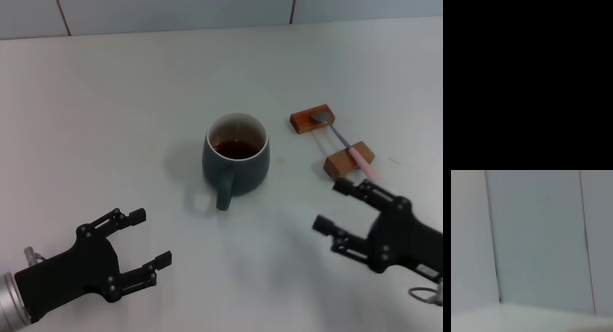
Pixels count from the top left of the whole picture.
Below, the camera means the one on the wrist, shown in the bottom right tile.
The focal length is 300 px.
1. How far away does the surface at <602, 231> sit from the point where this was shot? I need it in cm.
I'd say 66.9 centimeters.
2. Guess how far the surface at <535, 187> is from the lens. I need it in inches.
I'd estimate 32.1 inches.
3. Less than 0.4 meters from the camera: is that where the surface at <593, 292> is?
no
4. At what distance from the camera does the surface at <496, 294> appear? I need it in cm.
About 99.7 centimeters from the camera.
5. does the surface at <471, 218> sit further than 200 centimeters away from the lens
no
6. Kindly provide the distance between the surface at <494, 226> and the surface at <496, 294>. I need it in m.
About 0.228 meters, straight-line.
